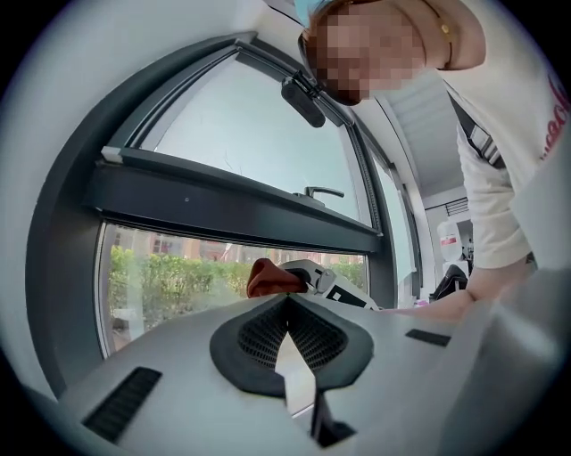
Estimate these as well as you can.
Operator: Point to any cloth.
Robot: (269, 278)
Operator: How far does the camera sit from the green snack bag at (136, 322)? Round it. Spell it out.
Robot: Green snack bag not found.
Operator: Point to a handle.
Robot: (326, 191)
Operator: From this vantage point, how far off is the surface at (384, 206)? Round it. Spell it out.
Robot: Fifty-eight centimetres.
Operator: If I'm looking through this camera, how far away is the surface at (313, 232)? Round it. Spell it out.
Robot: Thirty centimetres.
